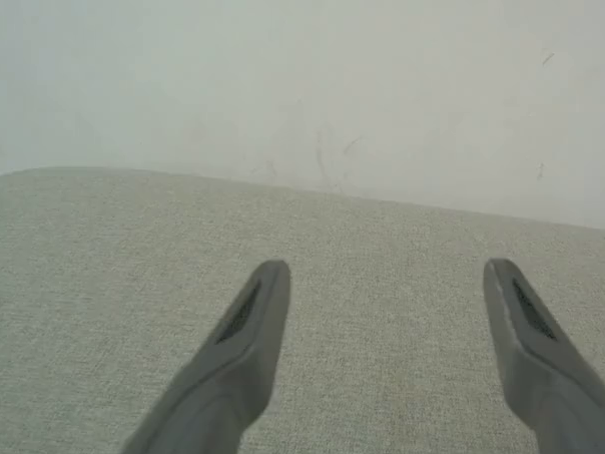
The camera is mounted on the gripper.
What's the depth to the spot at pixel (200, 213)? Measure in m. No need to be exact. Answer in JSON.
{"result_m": 0.42}
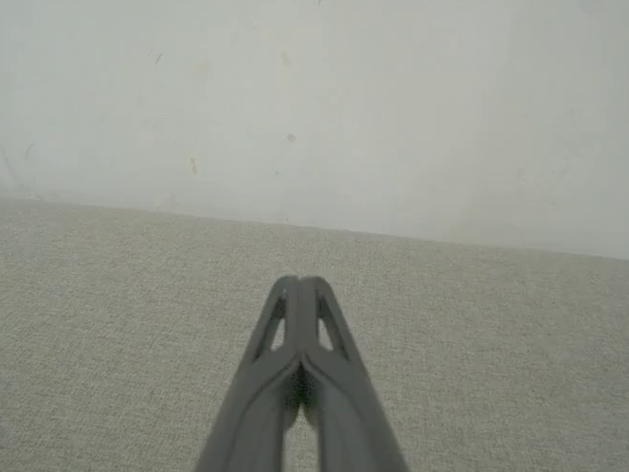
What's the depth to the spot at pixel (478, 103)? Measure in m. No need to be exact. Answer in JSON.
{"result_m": 0.53}
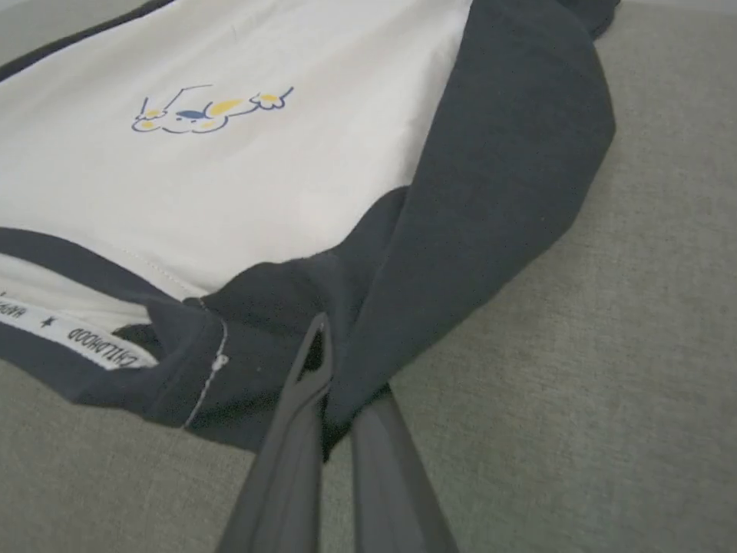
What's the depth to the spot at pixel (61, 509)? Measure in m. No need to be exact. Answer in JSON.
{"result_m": 0.14}
